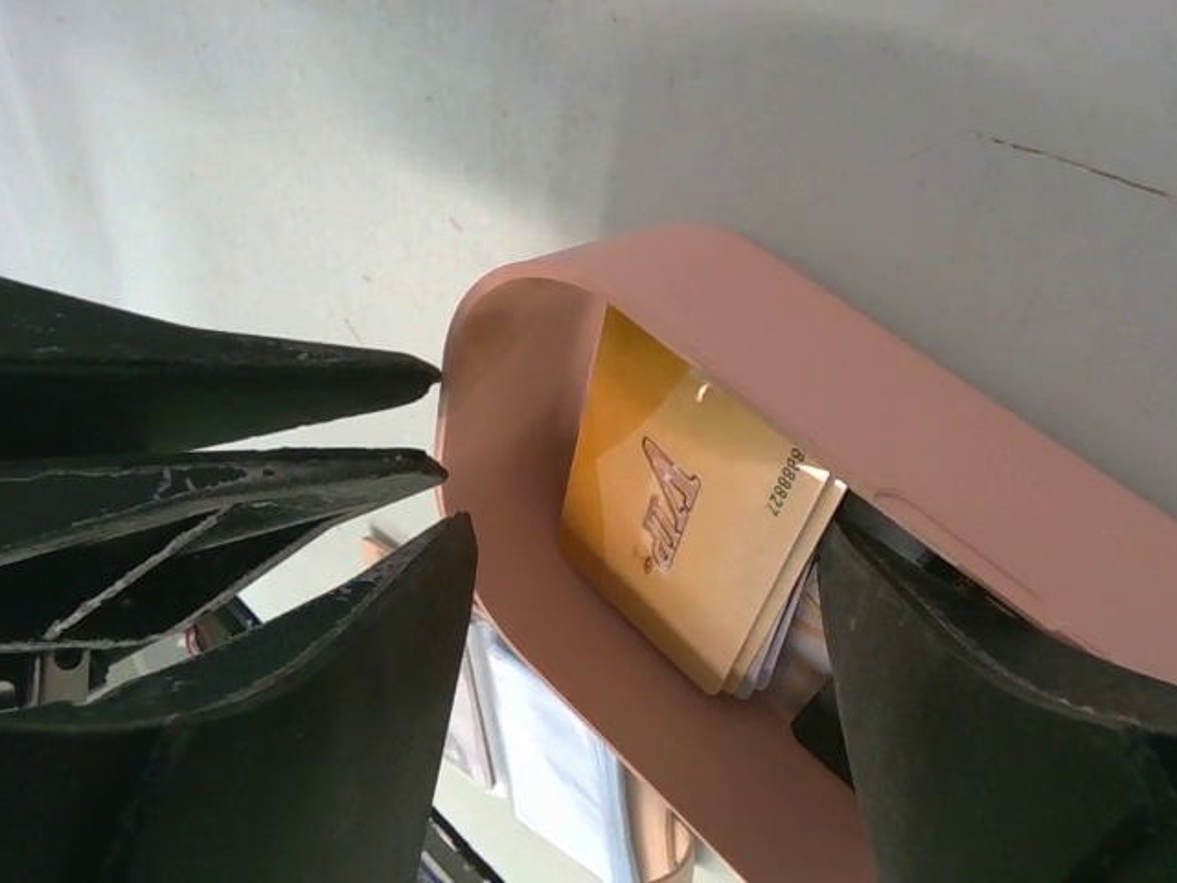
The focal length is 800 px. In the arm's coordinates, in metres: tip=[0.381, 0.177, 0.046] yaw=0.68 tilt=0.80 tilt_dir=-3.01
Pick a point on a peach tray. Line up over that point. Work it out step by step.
Peach tray: at (1113, 578)
Where the gripper would land: (684, 504)
Gap right in the image ≈ 0.074 m
Gap up in the image ≈ 0.024 m (measured parallel to the ground, though from here the point appears below the landing spot)
Image right, in the arm's axes = (cos(yaw), sin(yaw)) = (cos(0.68), sin(0.68)) = (0.778, 0.629)
Image up, in the arm's axes = (-sin(yaw), cos(yaw)) = (-0.629, 0.778)
Move = gap right · image right + gap up · image up = 0.074 · (0.778, 0.629) + 0.024 · (-0.629, 0.778) = (0.042, 0.065) m
Goal = tip + move = (0.381, 0.177) + (0.042, 0.065) = (0.423, 0.242) m
Distance to move = √(0.042² + 0.065²) = 0.077 m
Lined up before the move (within 0.02 m)? 0.077 ≥ 0.02, so no
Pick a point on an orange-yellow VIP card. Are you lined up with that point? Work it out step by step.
Orange-yellow VIP card: at (692, 495)
Where the gripper would land: (684, 504)
Gap right in the image ≈ 0.003 m
Gap up in the image ≈ 0.003 m
Image right, in the arm's axes = (cos(yaw), sin(yaw)) = (cos(0.68), sin(0.68)) = (0.778, 0.629)
Image up, in the arm's axes = (-sin(yaw), cos(yaw)) = (-0.629, 0.778)
Move = gap right · image right + gap up · image up = 0.003 · (0.778, 0.629) + 0.003 · (-0.629, 0.778) = (0.000, 0.004) m
Goal = tip + move = (0.381, 0.177) + (0.000, 0.004) = (0.381, 0.181) m
Distance to move = √(0.000² + 0.004²) = 0.004 m
Lined up (within 0.02 m)? 0.004 < 0.02, so yes
